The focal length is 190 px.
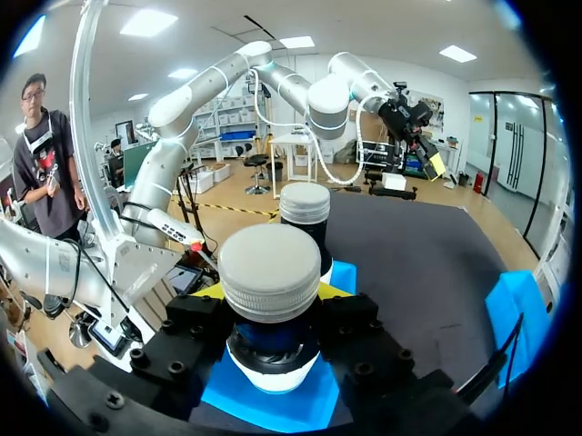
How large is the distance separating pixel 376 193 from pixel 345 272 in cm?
229.9

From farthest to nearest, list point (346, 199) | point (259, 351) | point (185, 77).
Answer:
point (185, 77) > point (346, 199) > point (259, 351)

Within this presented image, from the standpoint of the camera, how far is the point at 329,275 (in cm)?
17.1

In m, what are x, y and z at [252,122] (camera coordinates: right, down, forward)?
(-0.624, -2.007, 3.898)

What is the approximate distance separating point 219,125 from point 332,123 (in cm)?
448.2

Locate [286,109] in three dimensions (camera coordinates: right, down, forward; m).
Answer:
(0.139, -2.293, 3.832)

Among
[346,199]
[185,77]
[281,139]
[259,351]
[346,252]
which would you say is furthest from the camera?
[185,77]

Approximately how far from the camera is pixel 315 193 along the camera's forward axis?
14.4cm

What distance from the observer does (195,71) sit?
3.33m

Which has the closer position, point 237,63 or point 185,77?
point 237,63

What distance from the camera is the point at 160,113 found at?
1.294 feet

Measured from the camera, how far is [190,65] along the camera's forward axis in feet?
9.76

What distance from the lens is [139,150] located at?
78.6 centimetres

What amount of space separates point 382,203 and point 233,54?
0.71m

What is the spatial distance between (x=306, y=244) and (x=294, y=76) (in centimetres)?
59.5

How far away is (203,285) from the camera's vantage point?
2.815 ft

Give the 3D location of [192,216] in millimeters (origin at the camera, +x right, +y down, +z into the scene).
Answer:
(-996, 44, 2017)

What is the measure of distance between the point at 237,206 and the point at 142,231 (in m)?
1.92

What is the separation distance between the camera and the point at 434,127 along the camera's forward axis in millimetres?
3008

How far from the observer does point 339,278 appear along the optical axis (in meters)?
0.25

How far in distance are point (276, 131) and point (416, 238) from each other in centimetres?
422.5
